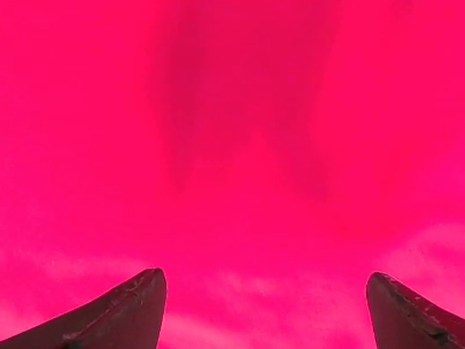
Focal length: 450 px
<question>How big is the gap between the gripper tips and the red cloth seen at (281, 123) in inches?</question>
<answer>~2.1 inches</answer>
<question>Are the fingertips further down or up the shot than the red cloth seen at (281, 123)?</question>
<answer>down</answer>
